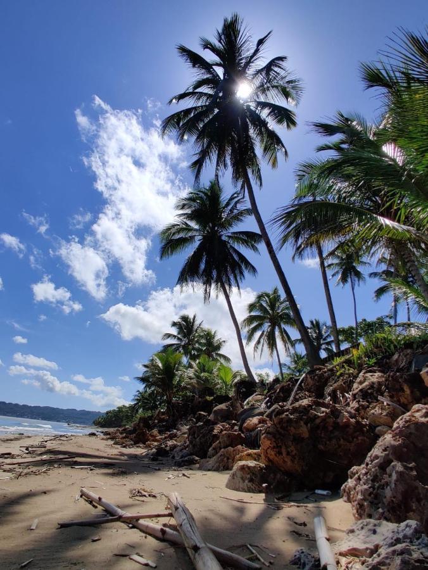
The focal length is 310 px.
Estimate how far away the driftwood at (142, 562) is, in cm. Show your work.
Edge pixels: (129, 555), (156, 567)
Actual size ≈ 20.8 cm
Size in the image = √((156 - 129)² + (567 - 555)²) = 30 px
Distance from the camera = focal length × actual size / size in the image = 310 × 20.8 / 30 = 214.9 cm
